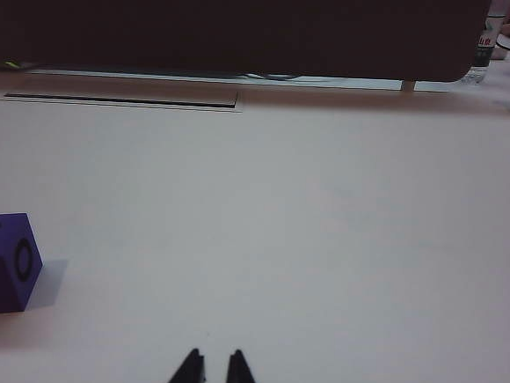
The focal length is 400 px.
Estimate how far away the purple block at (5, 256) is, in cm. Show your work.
Physical size ~ 6.8 cm
Endpoints: (5, 214), (5, 313)
Size in the image = 313 - 214 = 99 px
Distance from the camera = focal length * physical size / size in the image = 400 * 6.8 / 99 = 27.5 cm
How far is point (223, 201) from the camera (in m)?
0.399
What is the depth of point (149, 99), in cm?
63.8
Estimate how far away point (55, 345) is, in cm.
25.4
